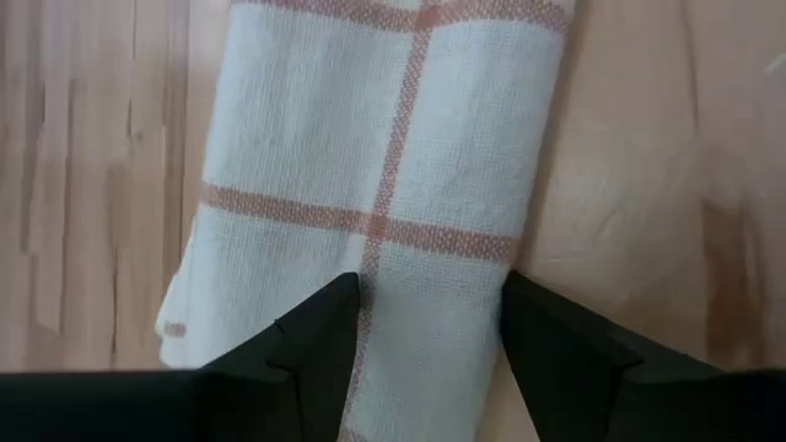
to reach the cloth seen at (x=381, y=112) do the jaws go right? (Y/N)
N.

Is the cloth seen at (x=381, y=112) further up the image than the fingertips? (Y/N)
Y.

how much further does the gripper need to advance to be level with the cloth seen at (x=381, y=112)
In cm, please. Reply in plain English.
Along the tool axis, the cloth seen at (x=381, y=112) sits beyond the tool tip by 2.2 cm.

